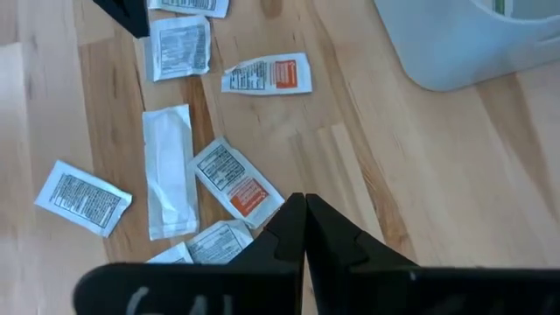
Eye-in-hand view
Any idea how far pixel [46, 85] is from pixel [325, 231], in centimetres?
Around 24.5 centimetres, point to point.
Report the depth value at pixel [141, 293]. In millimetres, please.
Maybe 35 millimetres.
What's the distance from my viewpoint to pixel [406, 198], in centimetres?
Maybe 18.1 centimetres.
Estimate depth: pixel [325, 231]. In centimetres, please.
Depth: 7.5 centimetres.
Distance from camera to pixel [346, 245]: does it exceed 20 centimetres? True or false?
false
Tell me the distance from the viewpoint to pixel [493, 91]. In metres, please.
It's roughly 0.192 metres from the lens.
